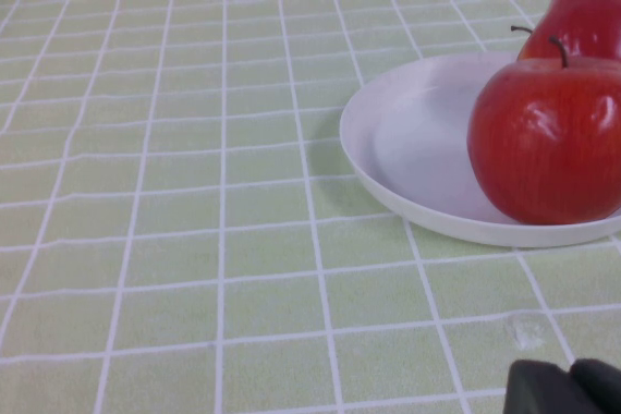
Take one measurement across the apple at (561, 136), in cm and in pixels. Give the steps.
True size ≈ 8.1 cm
Edges: (527, 223), (592, 58)
Size in the image = √((592 - 527)² + (223 - 58)²) = 177 px
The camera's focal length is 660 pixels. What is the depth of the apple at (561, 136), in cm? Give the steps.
Depth = focal length · true size / size in the image = 660 · 8.1 / 177 = 30.2 cm
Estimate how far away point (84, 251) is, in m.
0.341
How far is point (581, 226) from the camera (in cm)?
30.5
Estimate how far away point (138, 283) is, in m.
0.320
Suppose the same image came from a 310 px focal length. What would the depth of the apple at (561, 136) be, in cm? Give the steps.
Depth = focal length · true size / size in the image = 310 · 8.1 / 177 = 14.2 cm
